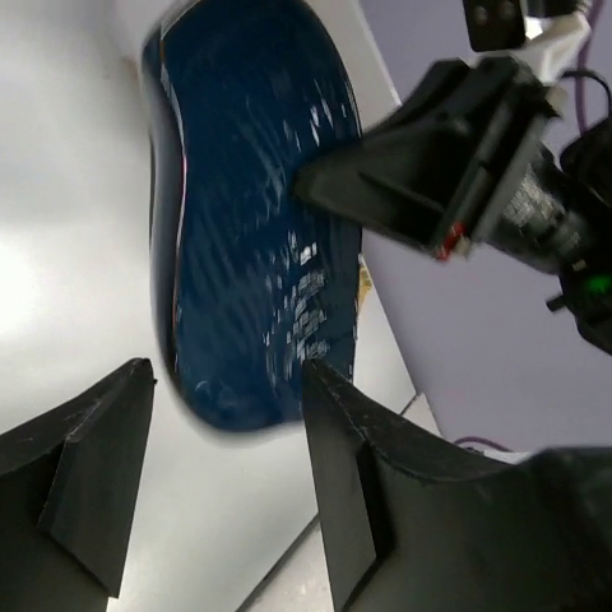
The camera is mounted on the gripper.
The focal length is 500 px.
Q1. Robot, how far forward along the tool axis is the glossy dark blue plate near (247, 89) from your fingertips, in mm? No need to be exact. Number only.
A1. 121

Q2. Is the pointing axis of your fingers within 51 mm of the glossy dark blue plate?
A2. yes

